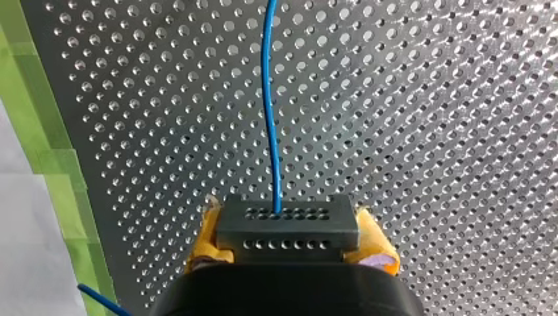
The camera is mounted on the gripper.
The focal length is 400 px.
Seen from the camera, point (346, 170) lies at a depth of 40.6 cm.
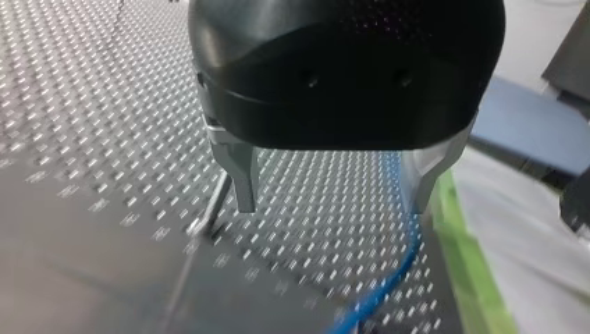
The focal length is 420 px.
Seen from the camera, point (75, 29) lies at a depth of 47.5 cm.
